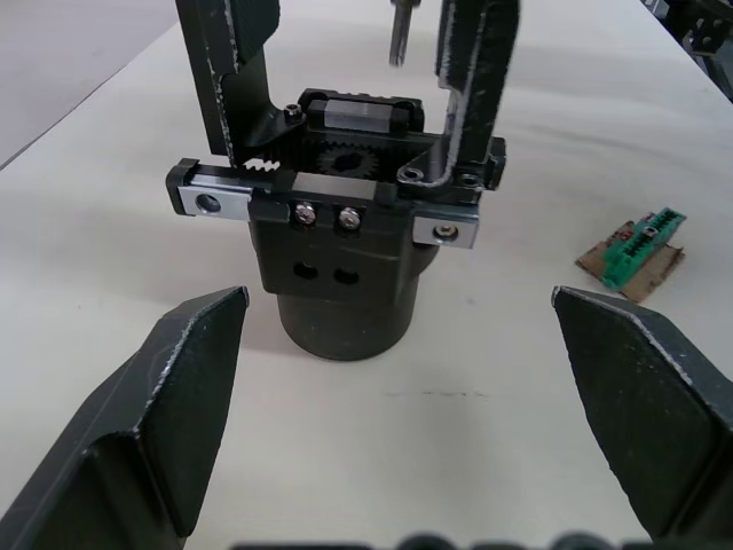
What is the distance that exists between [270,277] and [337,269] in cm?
1.7

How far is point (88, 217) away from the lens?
7.61 inches

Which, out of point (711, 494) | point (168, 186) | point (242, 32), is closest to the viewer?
point (711, 494)

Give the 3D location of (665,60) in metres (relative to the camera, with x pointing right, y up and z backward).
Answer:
(0.212, 0.151, -0.313)

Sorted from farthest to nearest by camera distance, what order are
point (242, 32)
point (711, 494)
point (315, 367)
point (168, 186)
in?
point (315, 367) → point (168, 186) → point (242, 32) → point (711, 494)

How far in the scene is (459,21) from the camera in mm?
78

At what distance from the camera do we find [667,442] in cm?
6.5

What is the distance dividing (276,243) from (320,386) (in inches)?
2.21

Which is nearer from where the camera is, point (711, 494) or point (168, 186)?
point (711, 494)

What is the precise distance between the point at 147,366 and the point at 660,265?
0.604ft

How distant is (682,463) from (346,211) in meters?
0.071

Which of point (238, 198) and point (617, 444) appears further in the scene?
point (238, 198)

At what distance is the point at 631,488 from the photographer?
72 millimetres

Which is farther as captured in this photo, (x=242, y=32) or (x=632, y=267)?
(x=632, y=267)

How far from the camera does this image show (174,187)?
11.0cm

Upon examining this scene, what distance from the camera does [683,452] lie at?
0.203ft

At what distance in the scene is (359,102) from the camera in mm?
130

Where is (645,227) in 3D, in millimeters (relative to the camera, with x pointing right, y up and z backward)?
(108, 18, -171)

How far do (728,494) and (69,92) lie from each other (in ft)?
1.136

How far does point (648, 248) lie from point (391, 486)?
12.7cm

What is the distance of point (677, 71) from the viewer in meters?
0.302

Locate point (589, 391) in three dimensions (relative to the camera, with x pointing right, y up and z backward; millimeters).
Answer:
(43, -22, -87)

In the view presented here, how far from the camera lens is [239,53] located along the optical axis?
88 mm
